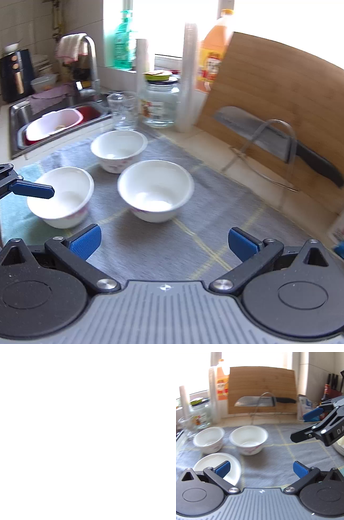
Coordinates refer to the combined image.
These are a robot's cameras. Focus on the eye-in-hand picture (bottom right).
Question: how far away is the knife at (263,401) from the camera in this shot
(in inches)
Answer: approx. 17.2 inches

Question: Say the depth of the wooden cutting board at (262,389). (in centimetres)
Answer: approx. 43.0 centimetres

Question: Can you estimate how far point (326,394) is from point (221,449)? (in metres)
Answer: approx. 0.608 metres

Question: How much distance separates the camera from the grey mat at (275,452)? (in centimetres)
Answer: approx. 31.0 centimetres

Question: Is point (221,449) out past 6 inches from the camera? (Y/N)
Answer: Y

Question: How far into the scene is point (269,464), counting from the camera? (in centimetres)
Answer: approx. 27.0 centimetres

